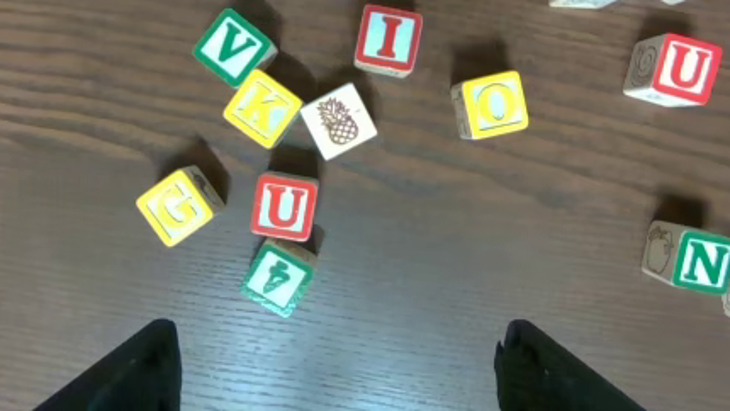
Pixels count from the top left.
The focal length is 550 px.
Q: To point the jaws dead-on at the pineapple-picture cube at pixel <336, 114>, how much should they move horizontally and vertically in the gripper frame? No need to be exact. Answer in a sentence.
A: Move the gripper 1 mm to the right and 31 mm down.
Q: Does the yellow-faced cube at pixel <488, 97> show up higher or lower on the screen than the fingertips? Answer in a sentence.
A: The yellow-faced cube at pixel <488, 97> is higher in the shot.
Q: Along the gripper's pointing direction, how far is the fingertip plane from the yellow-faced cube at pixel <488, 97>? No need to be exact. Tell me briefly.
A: 192 mm ahead.
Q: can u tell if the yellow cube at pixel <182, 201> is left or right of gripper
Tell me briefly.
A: That's left.
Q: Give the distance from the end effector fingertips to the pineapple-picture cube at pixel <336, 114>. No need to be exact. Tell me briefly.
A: That's about 191 mm.
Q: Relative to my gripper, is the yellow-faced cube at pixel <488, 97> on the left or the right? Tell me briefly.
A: Looks like right.
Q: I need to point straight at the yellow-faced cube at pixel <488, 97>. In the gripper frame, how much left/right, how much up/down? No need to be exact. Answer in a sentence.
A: The gripper should go 77 mm to the right and 23 mm down.
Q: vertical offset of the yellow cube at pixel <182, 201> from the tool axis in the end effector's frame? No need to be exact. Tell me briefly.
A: It's 72 mm down.
